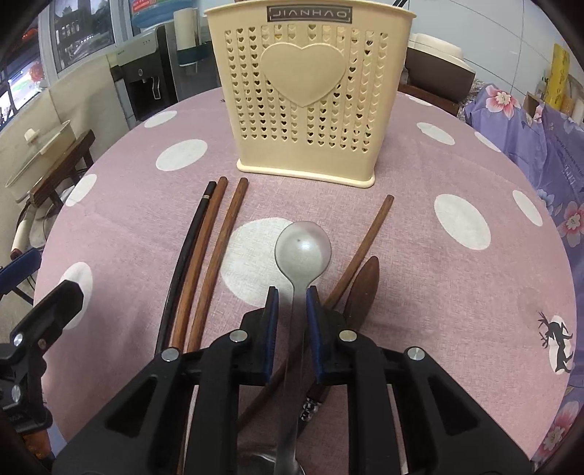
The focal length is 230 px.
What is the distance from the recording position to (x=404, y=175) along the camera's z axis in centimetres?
20.8

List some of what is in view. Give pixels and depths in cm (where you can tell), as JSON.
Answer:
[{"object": "black chopstick", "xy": [186, 256], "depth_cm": 14.9}, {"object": "cream perforated utensil holder", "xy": [306, 99], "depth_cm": 14.0}, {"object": "metal spoon", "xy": [303, 249], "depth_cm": 15.0}, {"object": "purple floral cloth", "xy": [540, 146]}, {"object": "pink dotted table", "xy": [456, 292], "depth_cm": 12.9}, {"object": "dark wooden blade", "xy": [363, 289], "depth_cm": 12.4}]

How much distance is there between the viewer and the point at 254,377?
0.207ft

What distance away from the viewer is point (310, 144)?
174 mm

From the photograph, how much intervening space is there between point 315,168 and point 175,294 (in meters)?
0.153

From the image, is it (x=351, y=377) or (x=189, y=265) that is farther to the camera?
(x=189, y=265)

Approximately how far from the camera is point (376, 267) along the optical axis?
0.133m

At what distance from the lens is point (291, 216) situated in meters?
0.175

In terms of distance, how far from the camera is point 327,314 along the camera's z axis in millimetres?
94

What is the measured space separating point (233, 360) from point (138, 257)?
139 mm

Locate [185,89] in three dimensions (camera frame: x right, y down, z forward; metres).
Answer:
(-0.421, -0.581, 0.675)

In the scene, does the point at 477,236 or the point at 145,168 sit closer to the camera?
the point at 477,236

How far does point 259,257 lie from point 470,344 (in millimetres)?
164

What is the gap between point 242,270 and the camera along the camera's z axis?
14.6 centimetres

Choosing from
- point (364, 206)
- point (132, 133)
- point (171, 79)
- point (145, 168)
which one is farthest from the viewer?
point (171, 79)

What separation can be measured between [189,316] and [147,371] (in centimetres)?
7.4

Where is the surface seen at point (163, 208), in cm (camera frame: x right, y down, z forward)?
(-12.1, -2.6, 18.5)

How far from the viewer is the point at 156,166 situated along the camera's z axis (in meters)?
0.231
